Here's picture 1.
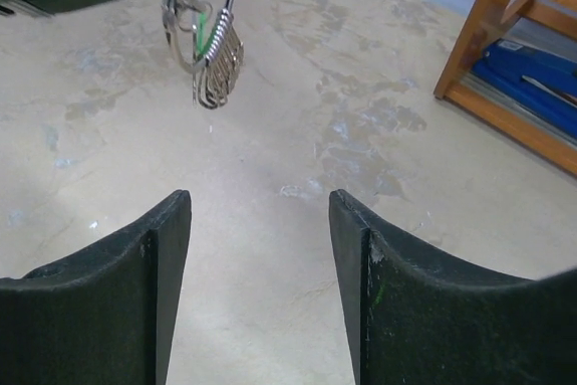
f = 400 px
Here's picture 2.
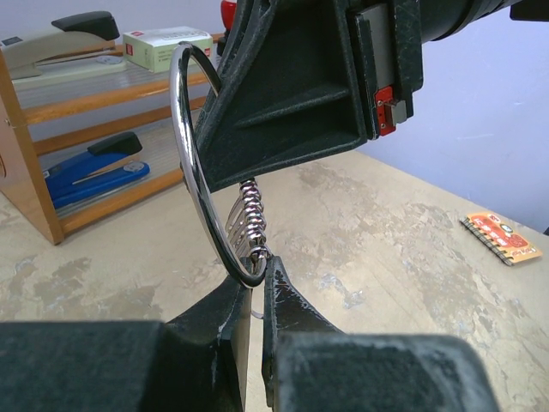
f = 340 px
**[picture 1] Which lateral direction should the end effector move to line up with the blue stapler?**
right

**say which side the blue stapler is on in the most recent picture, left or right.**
left

